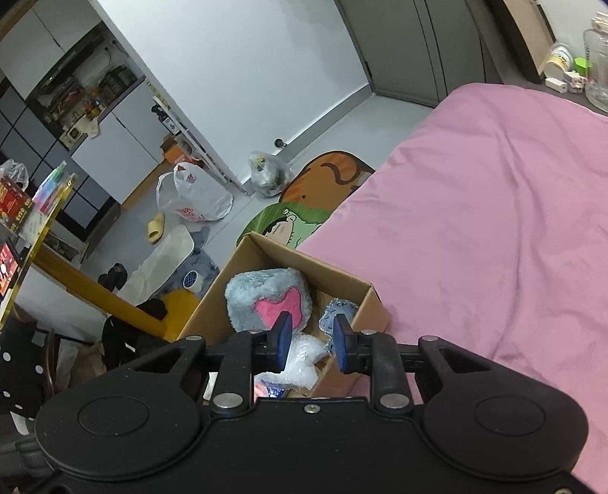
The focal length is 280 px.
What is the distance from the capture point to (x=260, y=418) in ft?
0.168

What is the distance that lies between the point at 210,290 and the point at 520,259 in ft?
1.071

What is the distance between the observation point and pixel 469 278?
26.6cm

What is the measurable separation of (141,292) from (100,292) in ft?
1.741

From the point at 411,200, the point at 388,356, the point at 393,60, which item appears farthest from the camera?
the point at 393,60

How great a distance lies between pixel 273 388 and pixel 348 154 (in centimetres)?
110.1

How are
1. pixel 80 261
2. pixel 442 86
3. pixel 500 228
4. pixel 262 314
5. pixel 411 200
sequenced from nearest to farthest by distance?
pixel 262 314, pixel 500 228, pixel 411 200, pixel 442 86, pixel 80 261

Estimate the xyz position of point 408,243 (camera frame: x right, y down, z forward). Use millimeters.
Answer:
(113, -8, 322)

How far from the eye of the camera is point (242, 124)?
112.1cm

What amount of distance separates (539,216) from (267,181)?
102.9 cm

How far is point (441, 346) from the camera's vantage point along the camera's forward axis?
0.083m

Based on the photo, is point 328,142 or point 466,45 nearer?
point 466,45

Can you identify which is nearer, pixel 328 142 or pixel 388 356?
pixel 388 356

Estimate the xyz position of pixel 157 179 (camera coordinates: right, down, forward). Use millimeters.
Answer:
(-1258, -579, 2003)

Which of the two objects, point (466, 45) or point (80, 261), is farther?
point (80, 261)

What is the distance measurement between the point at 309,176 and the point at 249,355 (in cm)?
117.7

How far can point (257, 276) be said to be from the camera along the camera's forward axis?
27.0 centimetres

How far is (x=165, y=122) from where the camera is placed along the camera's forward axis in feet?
3.872

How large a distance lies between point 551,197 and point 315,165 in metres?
1.066

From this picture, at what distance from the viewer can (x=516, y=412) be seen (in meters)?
0.043

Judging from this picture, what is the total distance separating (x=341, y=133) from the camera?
1309mm

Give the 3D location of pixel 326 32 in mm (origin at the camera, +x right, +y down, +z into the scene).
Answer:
(67, -1045, 1066)

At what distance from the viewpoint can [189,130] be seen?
4.028 ft
